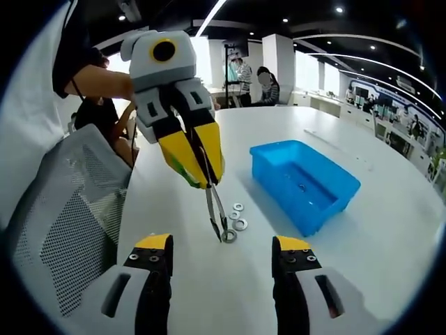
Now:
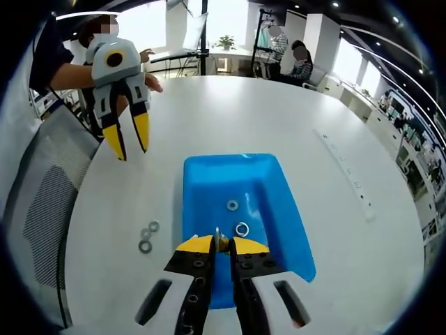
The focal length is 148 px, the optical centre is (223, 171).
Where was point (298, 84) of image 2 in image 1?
[272, 105]
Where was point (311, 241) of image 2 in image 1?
hidden
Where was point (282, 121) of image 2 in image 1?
[282, 130]
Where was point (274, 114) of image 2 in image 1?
[273, 127]
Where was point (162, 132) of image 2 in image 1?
hidden
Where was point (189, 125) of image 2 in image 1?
hidden
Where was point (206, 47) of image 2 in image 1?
hidden
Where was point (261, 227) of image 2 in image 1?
[311, 184]
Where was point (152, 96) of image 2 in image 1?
hidden
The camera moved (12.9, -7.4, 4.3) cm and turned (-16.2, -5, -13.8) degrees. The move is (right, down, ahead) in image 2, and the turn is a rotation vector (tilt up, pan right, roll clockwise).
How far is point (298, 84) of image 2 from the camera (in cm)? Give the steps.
Same point in image 1: (272, 105)
Lens distortion: too large to triangulate
Estimated depth ≈ 160.9 cm
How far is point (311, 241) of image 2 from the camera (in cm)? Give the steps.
Same point in image 1: hidden, so can't triangulate
Estimated depth ≈ 16.9 cm
